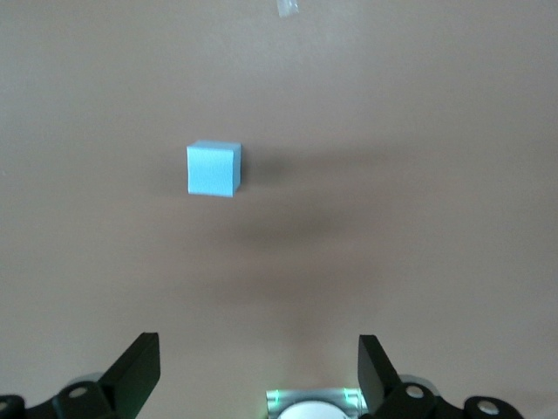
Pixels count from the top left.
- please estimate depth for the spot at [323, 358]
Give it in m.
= 0.606
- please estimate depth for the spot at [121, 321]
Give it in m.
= 0.587
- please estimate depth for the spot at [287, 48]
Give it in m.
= 0.427
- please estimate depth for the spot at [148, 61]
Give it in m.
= 0.437
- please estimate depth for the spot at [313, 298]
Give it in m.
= 0.560
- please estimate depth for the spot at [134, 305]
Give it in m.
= 0.574
